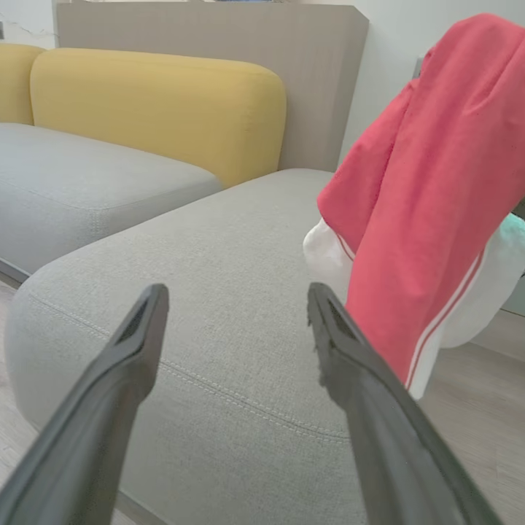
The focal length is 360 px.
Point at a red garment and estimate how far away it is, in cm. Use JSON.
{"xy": [445, 162], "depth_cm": 21.1}
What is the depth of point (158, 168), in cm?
108.9
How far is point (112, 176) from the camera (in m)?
0.940
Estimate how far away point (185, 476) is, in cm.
39.0
